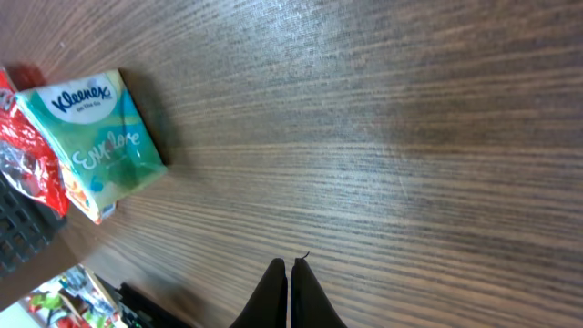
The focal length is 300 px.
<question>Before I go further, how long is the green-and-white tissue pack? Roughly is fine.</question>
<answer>7 cm</answer>
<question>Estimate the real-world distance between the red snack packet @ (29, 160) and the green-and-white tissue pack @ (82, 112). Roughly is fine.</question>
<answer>22 cm</answer>
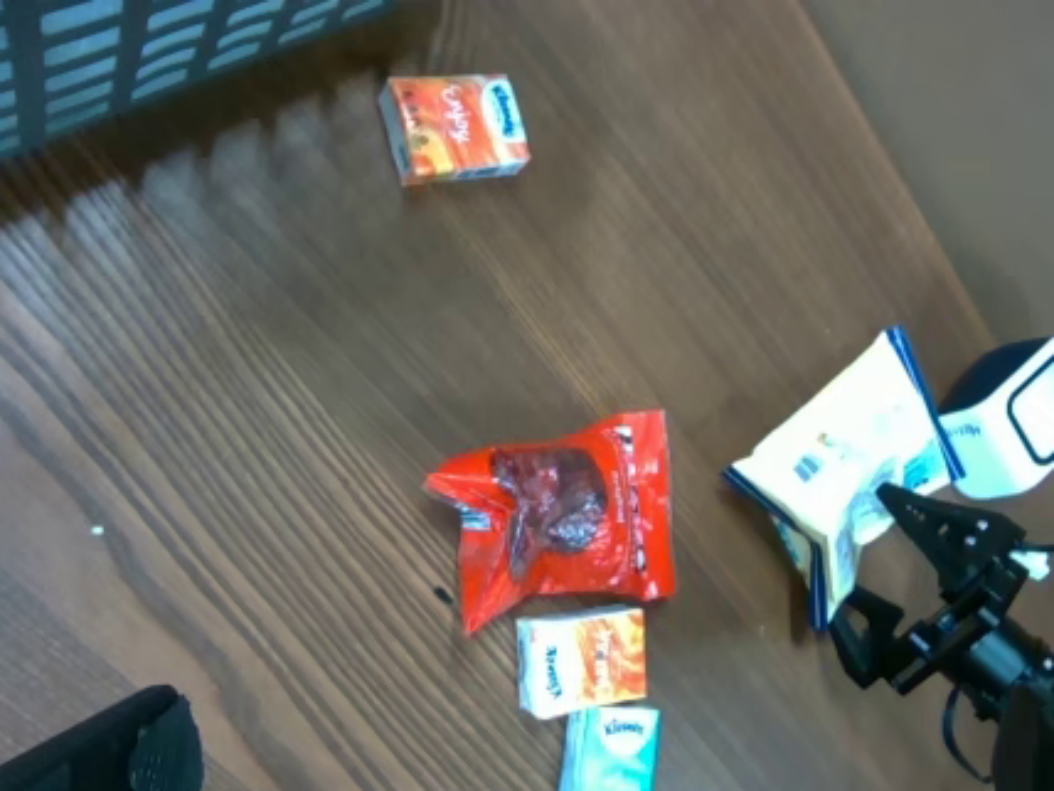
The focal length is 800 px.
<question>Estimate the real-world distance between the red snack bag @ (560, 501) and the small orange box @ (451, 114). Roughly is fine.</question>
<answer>22 cm</answer>
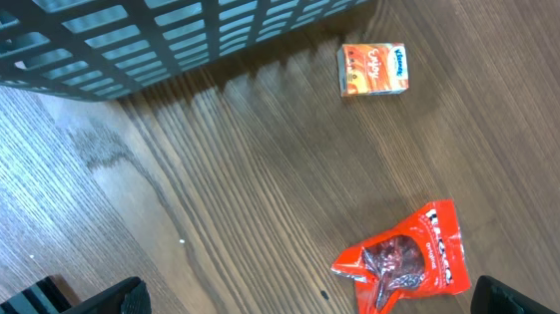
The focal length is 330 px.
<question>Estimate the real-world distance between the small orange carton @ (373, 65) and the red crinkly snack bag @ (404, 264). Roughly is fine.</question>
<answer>22 cm</answer>
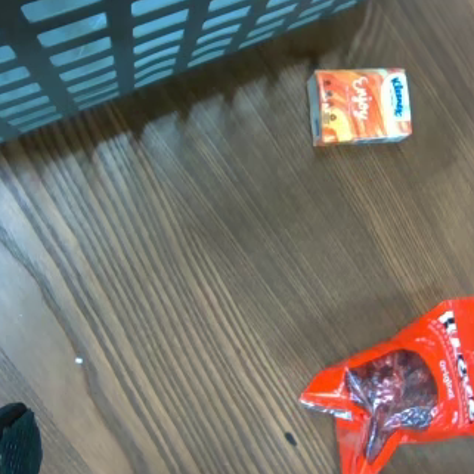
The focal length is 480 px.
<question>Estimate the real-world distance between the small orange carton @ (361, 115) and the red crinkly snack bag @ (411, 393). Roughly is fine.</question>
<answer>21 cm</answer>
